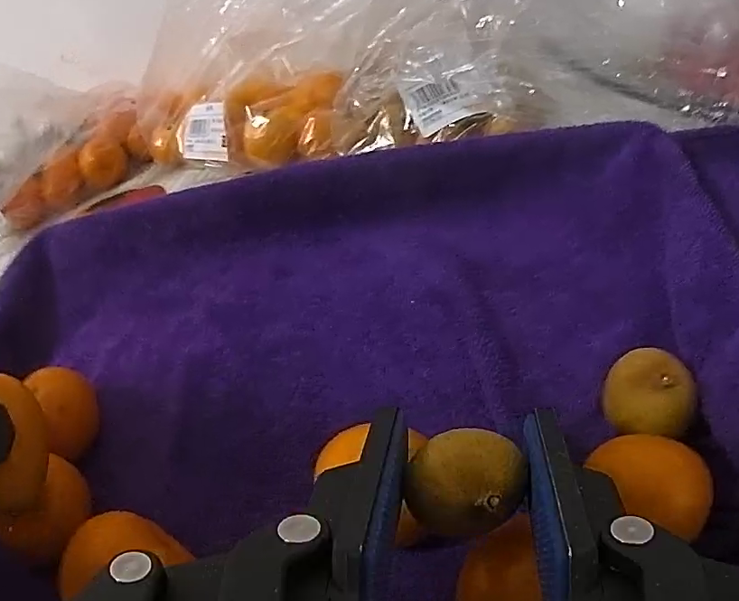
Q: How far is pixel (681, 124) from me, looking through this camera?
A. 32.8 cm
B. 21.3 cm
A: B
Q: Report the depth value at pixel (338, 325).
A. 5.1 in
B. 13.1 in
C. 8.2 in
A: C
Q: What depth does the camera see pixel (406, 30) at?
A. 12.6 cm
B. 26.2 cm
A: B
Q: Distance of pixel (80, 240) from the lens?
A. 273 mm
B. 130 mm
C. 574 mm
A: A
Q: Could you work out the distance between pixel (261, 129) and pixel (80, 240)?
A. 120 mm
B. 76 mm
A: A
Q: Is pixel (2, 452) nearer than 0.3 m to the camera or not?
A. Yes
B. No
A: A
